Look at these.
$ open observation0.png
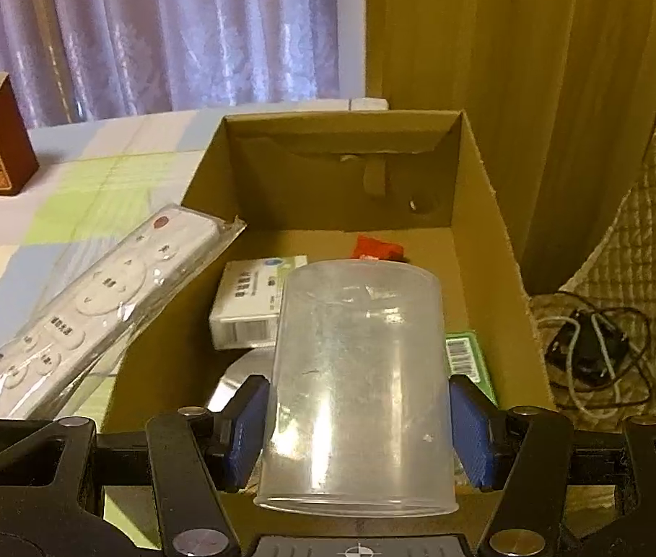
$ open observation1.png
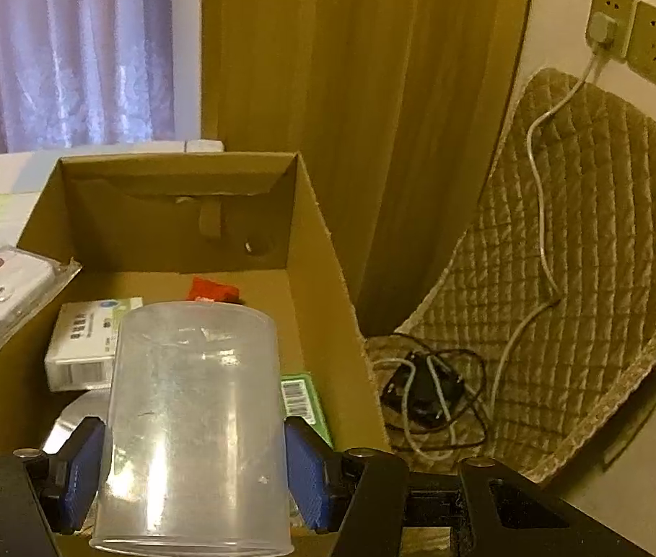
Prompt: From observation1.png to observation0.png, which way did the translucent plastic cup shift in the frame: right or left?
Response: Right.

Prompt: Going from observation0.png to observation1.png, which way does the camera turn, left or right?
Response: Right.

